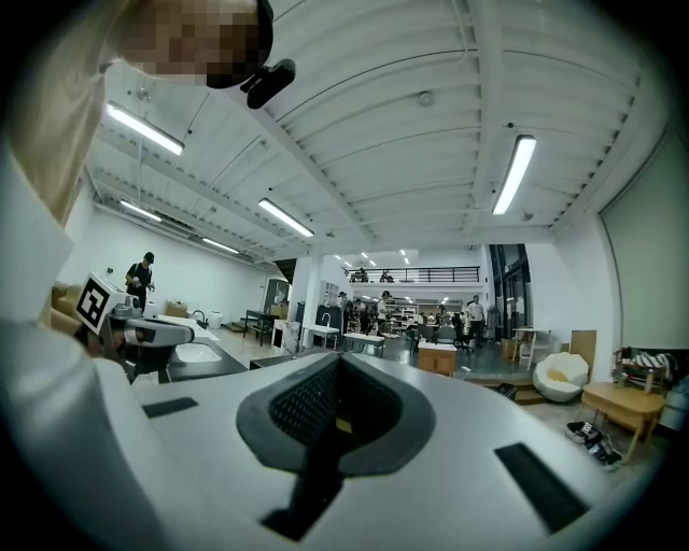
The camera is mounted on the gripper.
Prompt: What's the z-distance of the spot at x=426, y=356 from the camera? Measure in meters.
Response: 2.307 m

